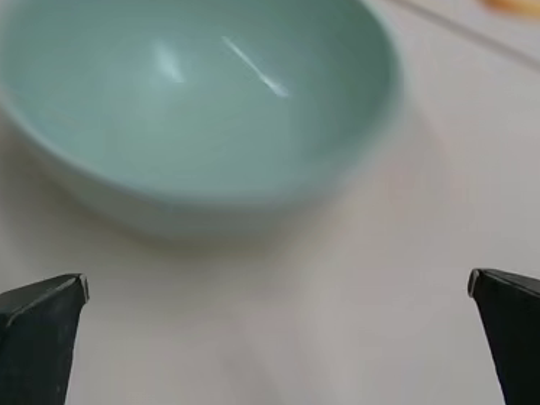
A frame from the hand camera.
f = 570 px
The estimated depth of the point at <3, 388> from the camera is 6.6 centimetres.
The estimated depth of the point at <246, 51> from the camera is 24.8 centimetres.
The estimated depth of the point at <2, 237> from the camera is 19.8 centimetres.
The estimated depth of the point at <498, 31> from the camera is 34.3 centimetres.
The estimated depth of the point at <157, 385> from the camera is 17.4 centimetres.
